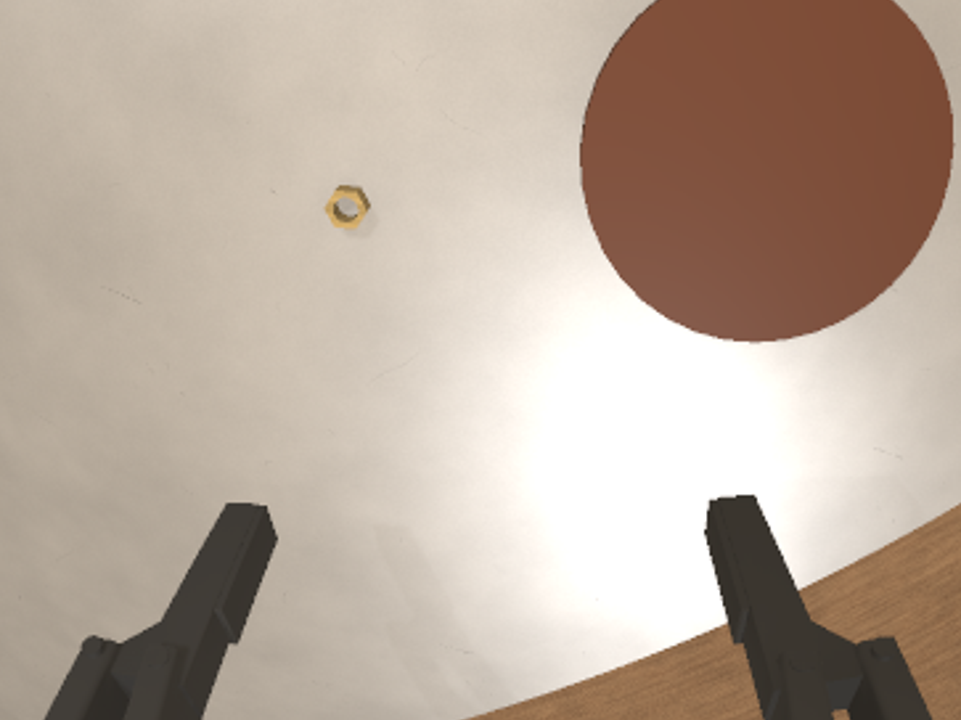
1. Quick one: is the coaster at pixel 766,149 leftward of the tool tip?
No.
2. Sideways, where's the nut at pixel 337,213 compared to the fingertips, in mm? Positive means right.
-38
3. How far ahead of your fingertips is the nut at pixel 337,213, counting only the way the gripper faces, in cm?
5.4
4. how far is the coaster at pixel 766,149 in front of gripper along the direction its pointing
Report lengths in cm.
5.5
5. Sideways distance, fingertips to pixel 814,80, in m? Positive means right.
0.081
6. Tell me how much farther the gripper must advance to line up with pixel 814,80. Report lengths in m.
0.056
